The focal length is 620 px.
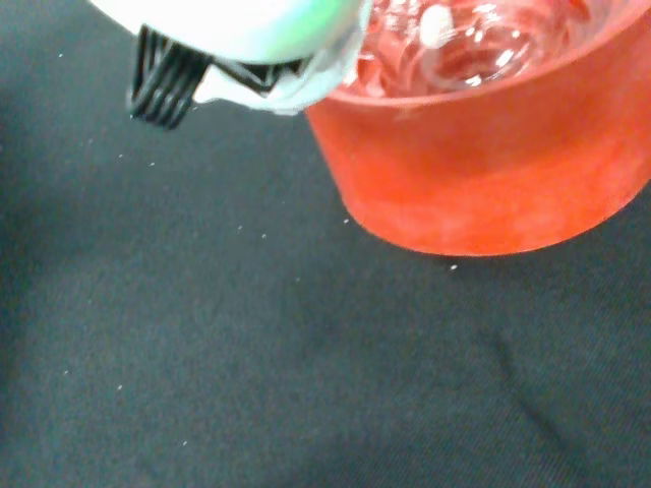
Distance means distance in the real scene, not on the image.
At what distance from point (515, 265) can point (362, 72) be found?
6.6 cm

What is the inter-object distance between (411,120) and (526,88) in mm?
23

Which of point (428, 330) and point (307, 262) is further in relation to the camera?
point (307, 262)

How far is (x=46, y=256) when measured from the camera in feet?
0.714

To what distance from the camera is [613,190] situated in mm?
149

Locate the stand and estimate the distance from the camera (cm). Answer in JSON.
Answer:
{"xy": [488, 172], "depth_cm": 13.7}

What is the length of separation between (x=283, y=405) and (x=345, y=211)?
0.207 ft

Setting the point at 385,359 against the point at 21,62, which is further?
the point at 21,62

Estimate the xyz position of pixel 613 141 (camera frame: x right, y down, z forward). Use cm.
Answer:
(6.3, -2.3, 13.9)

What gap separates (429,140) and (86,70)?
0.227 metres

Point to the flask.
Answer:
(462, 42)

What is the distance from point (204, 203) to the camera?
21.1 cm

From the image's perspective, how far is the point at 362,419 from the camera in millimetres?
143

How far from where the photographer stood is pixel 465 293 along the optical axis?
15.7cm

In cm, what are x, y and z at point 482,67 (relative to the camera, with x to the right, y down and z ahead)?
(4.1, -4.7, 16.5)

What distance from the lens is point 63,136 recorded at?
268mm

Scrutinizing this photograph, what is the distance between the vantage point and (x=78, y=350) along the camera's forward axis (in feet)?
0.604

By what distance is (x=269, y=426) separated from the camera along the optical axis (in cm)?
14.9
